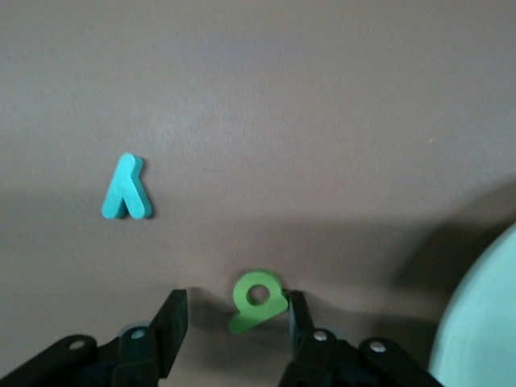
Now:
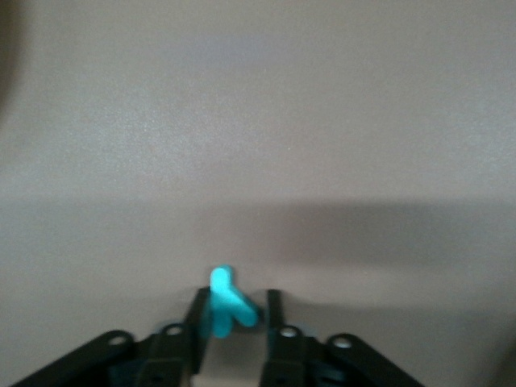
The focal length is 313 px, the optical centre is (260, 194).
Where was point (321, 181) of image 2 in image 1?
[231, 76]
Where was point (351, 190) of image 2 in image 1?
[259, 87]
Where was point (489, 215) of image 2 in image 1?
[394, 118]
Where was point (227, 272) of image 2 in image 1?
[135, 159]
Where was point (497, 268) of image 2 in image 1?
[398, 171]
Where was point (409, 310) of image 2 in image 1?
[310, 209]
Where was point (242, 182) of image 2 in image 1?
[158, 76]
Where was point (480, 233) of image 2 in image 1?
[383, 135]
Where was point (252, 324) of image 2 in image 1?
moved
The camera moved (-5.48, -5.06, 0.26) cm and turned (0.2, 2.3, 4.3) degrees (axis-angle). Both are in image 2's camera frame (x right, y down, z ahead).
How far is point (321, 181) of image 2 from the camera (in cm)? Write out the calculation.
Same point in image 1: (231, 76)
Lens distortion: small
Without the rotation = (231, 76) rotated by (-0.2, -2.3, -4.3) degrees = (210, 80)
Disparity in x = 210 - 321 = -111 px
Pixels from centre = 210 - 260 = -50 px
Depth = (focal length · move right - pixels from centre · move ahead) / disparity = (313 · (-5.48) - (-50) · 0.26) / (-111) = (-1715.24 - (-13)) / (-111) = -1702.24 / (-111) = 15.3 cm
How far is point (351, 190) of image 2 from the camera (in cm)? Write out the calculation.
Same point in image 1: (259, 87)
Lens distortion: small
Without the rotation = (259, 87) rotated by (-0.2, -2.3, -4.3) degrees = (238, 89)
Disparity in x = 238 - 351 = -113 px
Pixels from centre = 238 - 260 = -22 px
Depth = (focal length · move right - pixels from centre · move ahead) / disparity = (313 · (-5.48) - (-22) · 0.26) / (-113) = (-1715.24 - (-5.72)) / (-113) = -1709.52 / (-113) = 15.1 cm
